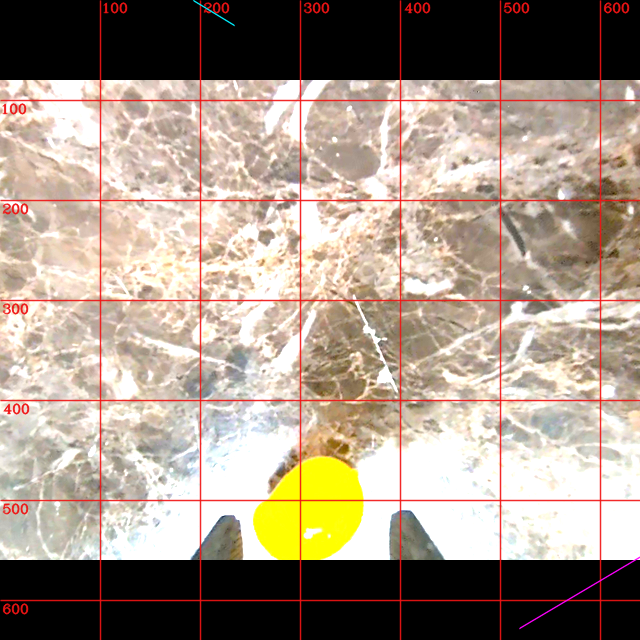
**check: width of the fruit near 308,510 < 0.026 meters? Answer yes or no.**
no

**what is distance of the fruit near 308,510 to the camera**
around 0.114 meters

